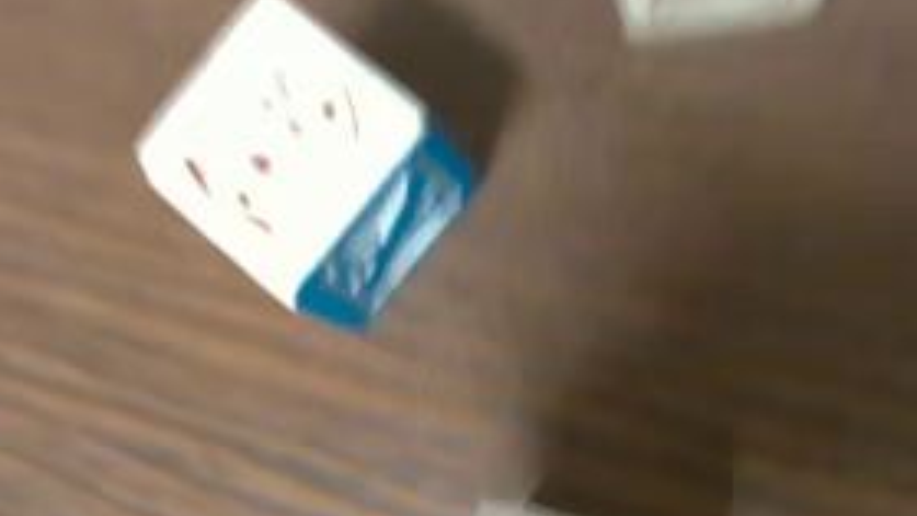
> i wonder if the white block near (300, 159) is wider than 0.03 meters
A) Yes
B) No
A
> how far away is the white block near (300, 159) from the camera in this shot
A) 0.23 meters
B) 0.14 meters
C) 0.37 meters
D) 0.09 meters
B
